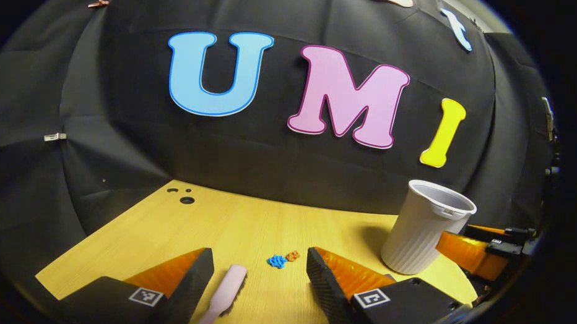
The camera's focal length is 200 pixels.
Prompt: What's the distance to the surface at (233, 72) from the camera position?
Response: About 51.8 cm.

Prompt: i need the depth for the surface at (387, 119)
Response: About 57.8 cm.

Prompt: How far is the surface at (177, 141) from where the picture was taken?
Response: About 63.1 cm.

